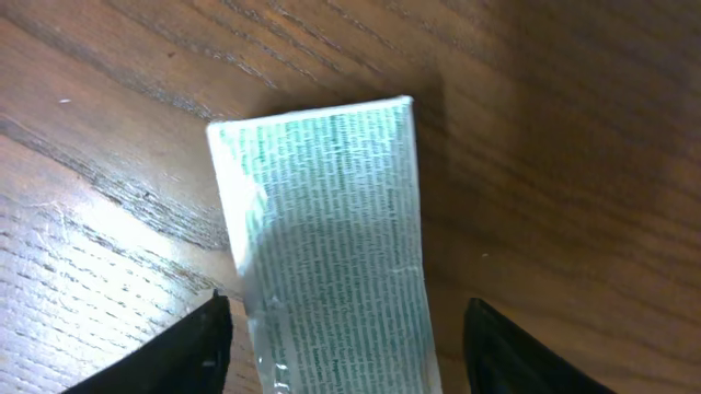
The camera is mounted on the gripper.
The distance of the surface at [200, 311] from the pale box at [328, 229] is about 3.6 cm.
Straight-line distance, the surface at [323, 189] to the surface at [192, 49]: 5.9 cm.
The real-world distance between the surface at [105, 107] and the surface at [632, 369] is approximately 20.3 cm.
Between the surface at [200, 311] and the surface at [105, 107], the one closer to the camera is the surface at [200, 311].
Between the pale box at [328, 229] and the surface at [632, 369], the one more in the foreground is the pale box at [328, 229].
The estimated depth of the surface at [138, 227] from the camera is 11.1 cm.
The surface at [323, 189] sits 9.1 cm from the camera.
The photo places the surface at [157, 284] at a depth of 11.4 cm.
